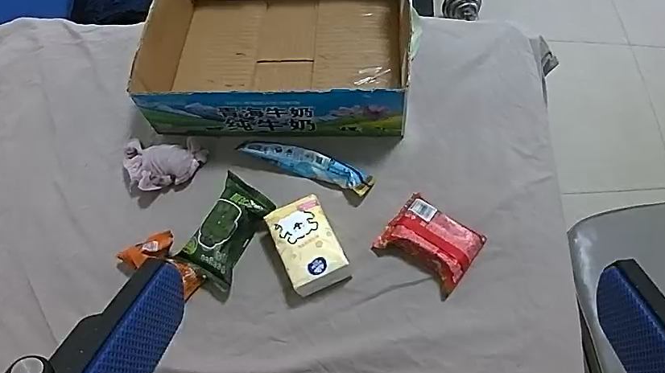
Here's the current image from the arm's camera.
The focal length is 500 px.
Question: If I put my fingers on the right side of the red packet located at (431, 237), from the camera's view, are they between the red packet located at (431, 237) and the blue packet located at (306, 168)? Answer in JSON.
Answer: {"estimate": "no"}

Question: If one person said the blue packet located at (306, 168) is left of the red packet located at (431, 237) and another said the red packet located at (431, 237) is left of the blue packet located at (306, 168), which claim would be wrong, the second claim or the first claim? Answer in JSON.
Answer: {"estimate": "the second claim"}

